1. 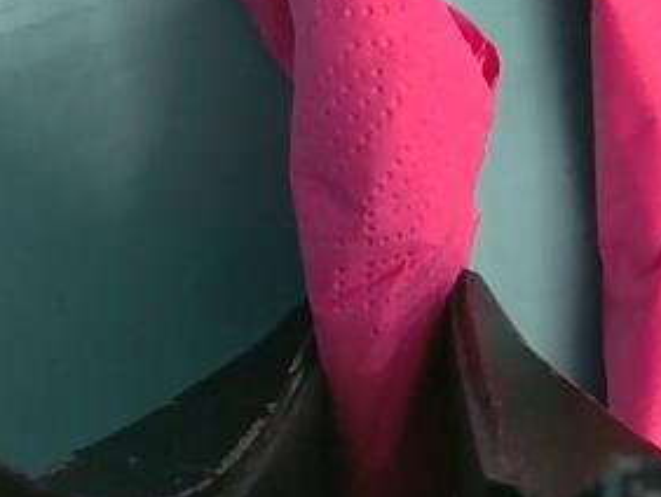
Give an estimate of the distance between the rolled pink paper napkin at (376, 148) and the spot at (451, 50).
roughly 0.016 m
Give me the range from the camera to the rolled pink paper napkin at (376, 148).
roughly 0.108 m
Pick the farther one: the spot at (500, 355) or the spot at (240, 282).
the spot at (240, 282)
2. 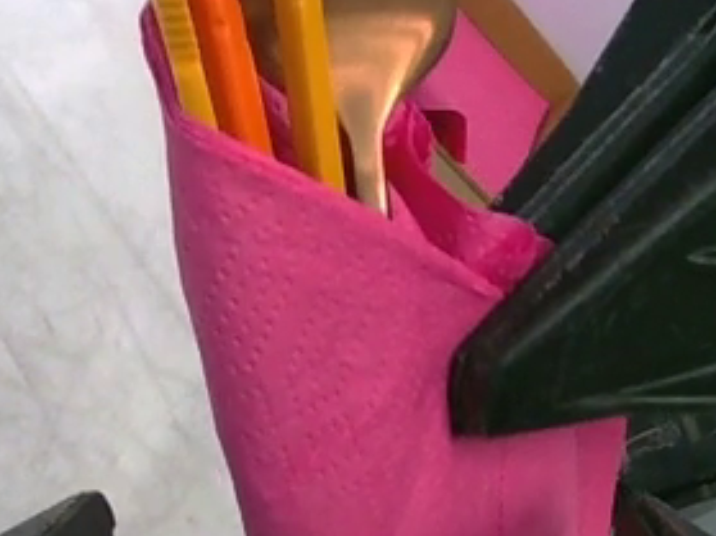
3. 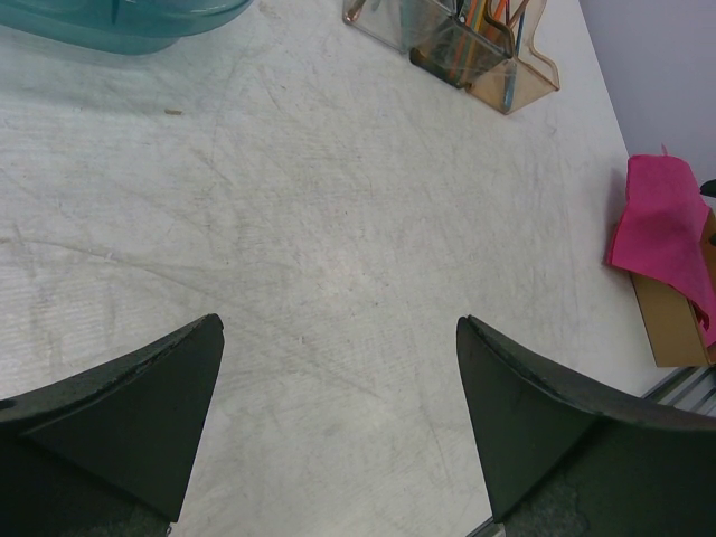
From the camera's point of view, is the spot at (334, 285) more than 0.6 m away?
no
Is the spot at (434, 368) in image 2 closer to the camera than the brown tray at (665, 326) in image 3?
yes
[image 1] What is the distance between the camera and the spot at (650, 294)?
roughly 0.164 m
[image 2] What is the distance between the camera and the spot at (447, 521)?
roughly 0.130 m
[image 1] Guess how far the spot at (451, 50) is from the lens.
roughly 0.111 m
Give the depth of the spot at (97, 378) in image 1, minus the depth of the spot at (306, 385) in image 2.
0.028 m
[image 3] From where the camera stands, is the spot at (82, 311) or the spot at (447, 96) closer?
the spot at (82, 311)
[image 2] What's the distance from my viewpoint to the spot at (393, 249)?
roughly 0.118 m
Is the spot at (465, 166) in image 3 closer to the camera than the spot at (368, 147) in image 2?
no
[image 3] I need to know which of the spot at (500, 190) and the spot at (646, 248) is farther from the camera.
the spot at (646, 248)
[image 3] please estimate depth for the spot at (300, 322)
roughly 0.300 m
